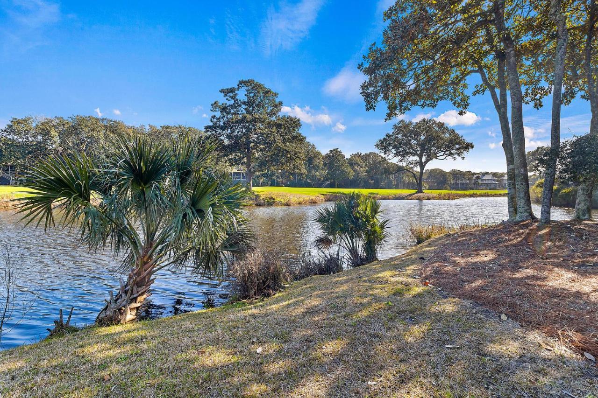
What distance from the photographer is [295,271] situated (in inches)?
321

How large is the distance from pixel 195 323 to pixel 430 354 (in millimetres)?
3714

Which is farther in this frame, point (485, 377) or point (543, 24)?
point (543, 24)

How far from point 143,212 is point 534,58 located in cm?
1689

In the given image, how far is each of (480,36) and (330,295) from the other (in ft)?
41.5

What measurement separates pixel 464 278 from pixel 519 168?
23.2 feet

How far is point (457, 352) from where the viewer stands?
3.02 m

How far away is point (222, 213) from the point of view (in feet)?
17.8

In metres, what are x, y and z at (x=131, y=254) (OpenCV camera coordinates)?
(-3.84, 1.27, 5.92)

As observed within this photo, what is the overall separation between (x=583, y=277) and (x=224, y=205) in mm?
7034

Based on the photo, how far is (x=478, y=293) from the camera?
459 centimetres

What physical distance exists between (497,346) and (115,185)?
638cm

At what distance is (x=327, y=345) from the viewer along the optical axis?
3.36m

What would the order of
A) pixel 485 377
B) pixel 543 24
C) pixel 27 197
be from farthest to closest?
pixel 543 24 > pixel 27 197 > pixel 485 377

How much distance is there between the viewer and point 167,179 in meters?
5.36

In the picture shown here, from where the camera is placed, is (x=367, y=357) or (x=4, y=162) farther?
(x=4, y=162)

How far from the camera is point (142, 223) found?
17.5 feet

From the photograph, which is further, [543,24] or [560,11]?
[543,24]

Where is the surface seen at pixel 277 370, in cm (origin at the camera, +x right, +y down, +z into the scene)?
(-24, 196, 294)

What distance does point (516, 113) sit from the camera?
32.0 feet

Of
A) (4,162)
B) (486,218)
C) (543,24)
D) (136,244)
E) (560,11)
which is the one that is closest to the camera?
(136,244)

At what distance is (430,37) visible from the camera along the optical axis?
1022cm

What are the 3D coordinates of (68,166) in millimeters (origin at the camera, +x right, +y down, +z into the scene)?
(-4074, -571, 4566)
